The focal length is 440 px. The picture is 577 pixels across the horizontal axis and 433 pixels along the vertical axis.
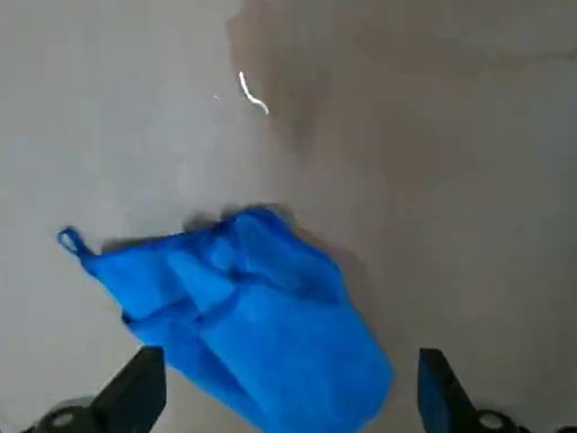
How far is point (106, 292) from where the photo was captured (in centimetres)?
28.6

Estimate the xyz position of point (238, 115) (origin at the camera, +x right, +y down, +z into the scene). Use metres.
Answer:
(-0.027, -0.054, 0.237)

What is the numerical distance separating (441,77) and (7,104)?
233 millimetres

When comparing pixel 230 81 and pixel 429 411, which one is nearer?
pixel 429 411

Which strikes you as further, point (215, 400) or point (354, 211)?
point (215, 400)

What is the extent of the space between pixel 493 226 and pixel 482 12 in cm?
11.6

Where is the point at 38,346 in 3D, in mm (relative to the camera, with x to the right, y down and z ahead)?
(-168, 88, 305)

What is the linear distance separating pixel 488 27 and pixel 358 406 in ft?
0.792

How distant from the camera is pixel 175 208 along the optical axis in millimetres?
260

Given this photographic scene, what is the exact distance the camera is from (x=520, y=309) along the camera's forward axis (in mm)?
268

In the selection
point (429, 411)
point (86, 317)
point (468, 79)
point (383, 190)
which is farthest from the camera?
point (86, 317)

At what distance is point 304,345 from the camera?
264 mm

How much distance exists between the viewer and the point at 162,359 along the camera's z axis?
145mm

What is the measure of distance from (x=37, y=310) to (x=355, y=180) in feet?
0.729

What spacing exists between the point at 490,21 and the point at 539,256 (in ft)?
0.455

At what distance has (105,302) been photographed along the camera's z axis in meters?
0.288

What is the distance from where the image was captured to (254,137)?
24.1 centimetres

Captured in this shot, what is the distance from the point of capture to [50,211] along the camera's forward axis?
26.7 cm

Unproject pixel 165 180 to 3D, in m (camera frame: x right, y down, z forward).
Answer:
(-0.070, -0.020, 0.254)

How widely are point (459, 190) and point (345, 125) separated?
75 millimetres

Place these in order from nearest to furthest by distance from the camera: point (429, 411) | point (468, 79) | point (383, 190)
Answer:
point (429, 411)
point (468, 79)
point (383, 190)

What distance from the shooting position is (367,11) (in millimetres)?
213
